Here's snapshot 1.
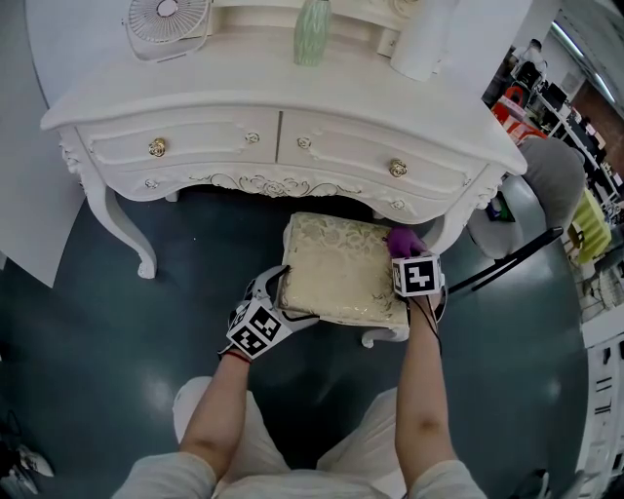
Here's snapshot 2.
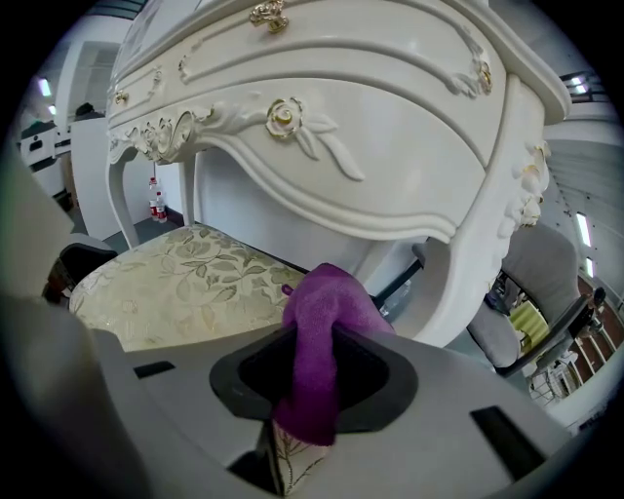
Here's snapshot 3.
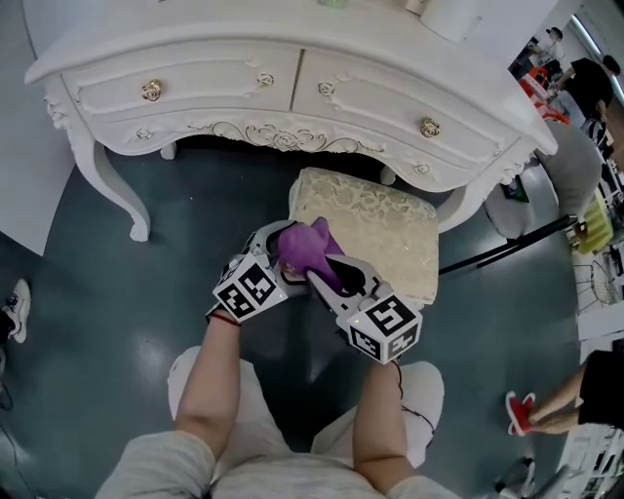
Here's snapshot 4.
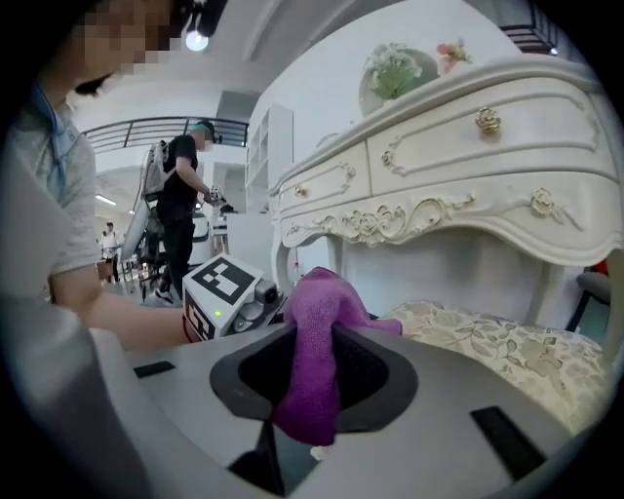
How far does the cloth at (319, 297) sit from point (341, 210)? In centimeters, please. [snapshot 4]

It's about 24.6 cm.

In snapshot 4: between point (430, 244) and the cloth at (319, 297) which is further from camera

It would be point (430, 244).

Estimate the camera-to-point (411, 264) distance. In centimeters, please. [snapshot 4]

Approximately 57.8 cm.

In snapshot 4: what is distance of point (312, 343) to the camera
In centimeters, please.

Close to 9.2 cm.

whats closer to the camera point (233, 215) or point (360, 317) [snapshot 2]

Point (360, 317) is nearer.

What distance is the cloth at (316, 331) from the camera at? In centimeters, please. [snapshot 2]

Depth: 9.2 cm.

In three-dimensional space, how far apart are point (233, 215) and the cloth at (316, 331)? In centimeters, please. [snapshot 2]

76.0 cm

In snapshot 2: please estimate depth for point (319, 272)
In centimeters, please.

Roughly 14.2 cm.

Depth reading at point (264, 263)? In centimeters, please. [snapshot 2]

Roughly 17.7 cm.

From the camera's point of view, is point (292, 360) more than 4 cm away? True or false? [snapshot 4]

True

